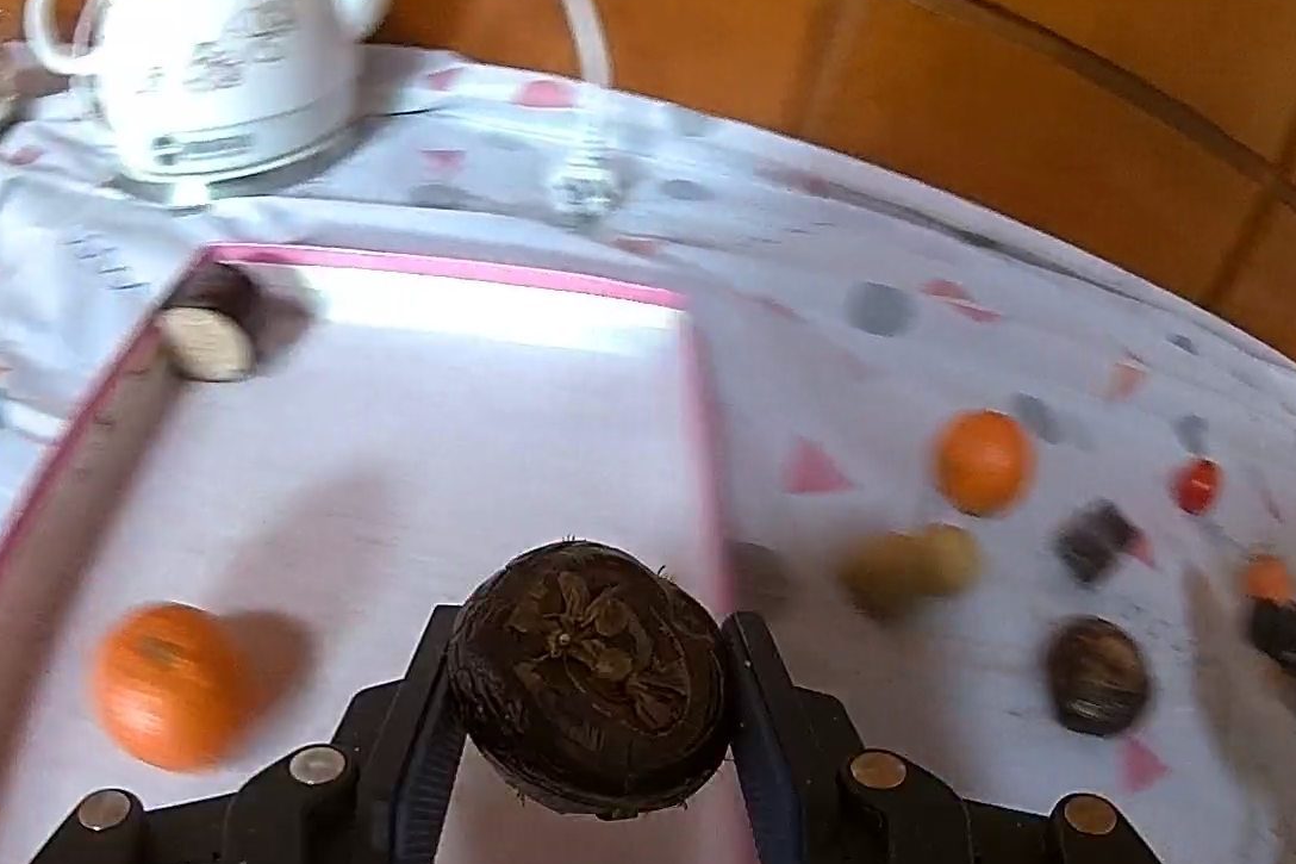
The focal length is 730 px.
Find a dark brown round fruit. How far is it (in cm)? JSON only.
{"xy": [586, 694], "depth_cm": 9.3}
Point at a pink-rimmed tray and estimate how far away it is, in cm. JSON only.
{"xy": [696, 426], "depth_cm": 22.4}
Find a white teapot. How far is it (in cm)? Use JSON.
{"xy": [220, 80], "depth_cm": 29.3}
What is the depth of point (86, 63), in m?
0.302
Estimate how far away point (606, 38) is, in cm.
42.7
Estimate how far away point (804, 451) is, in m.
0.268
